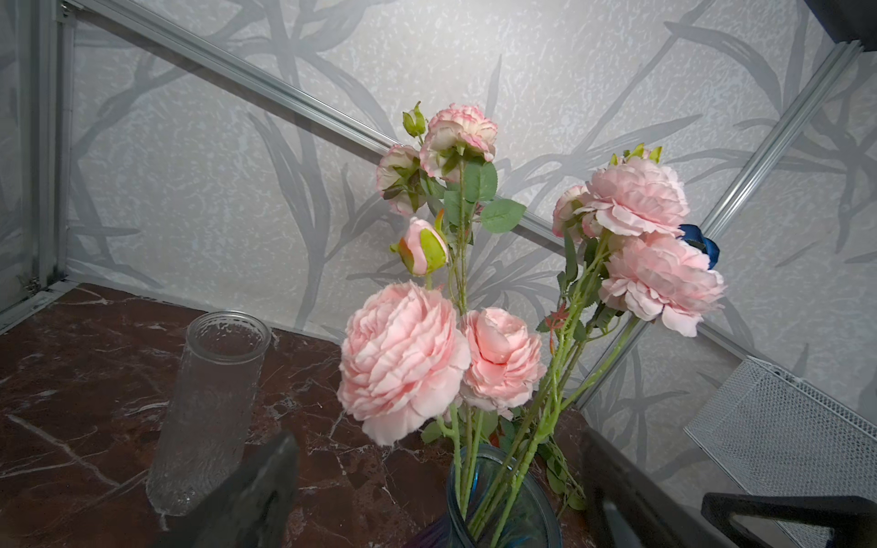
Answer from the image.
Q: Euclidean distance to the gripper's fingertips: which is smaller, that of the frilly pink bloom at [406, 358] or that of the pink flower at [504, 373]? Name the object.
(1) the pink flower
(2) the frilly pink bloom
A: (2) the frilly pink bloom
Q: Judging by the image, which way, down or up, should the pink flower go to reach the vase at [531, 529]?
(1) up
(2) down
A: (2) down
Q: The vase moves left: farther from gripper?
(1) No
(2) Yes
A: (1) No
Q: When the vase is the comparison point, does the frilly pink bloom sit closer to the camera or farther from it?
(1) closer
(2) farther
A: (1) closer
